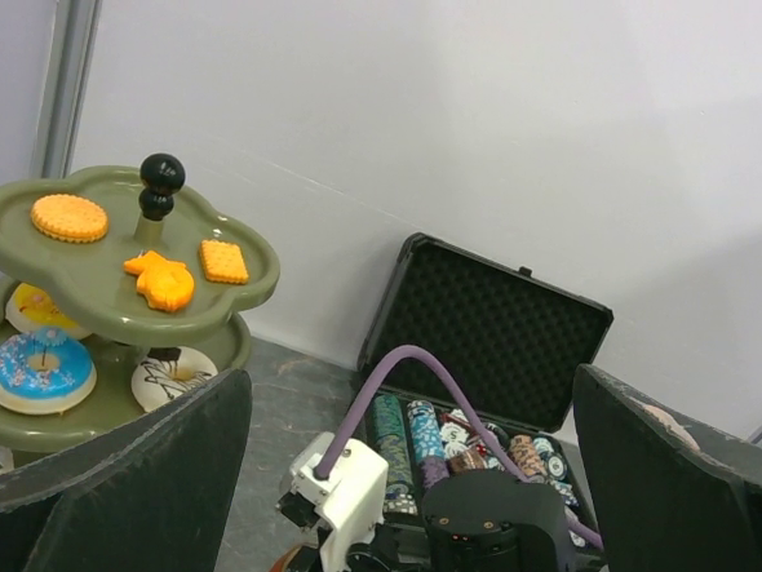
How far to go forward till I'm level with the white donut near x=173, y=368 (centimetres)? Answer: 17.7 centimetres
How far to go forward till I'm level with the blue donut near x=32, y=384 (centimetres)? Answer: 12.8 centimetres
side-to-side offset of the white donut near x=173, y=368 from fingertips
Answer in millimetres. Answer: left by 198 millimetres
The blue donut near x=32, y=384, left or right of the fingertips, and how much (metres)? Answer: left by 0.266 metres
